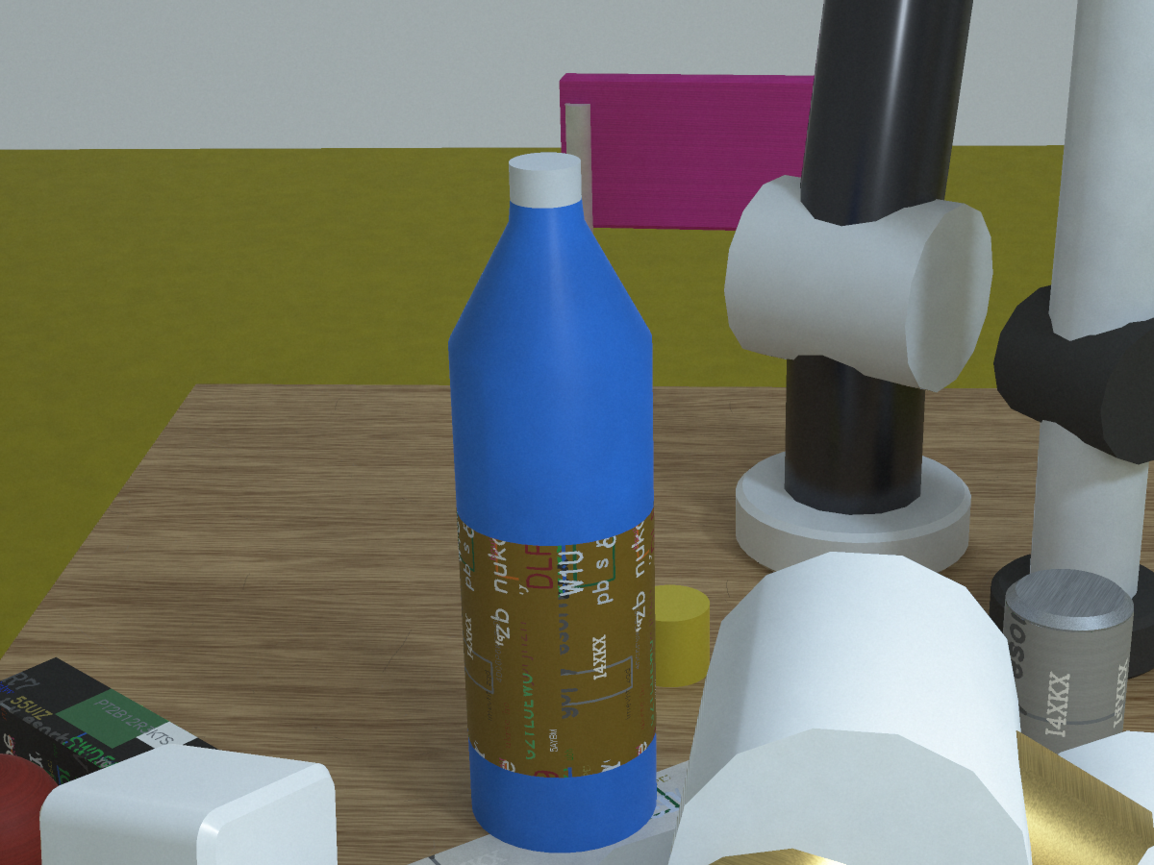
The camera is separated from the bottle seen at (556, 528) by 33 in.
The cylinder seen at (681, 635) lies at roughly 40 in from the camera.
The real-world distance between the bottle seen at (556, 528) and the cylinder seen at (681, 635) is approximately 8 in.
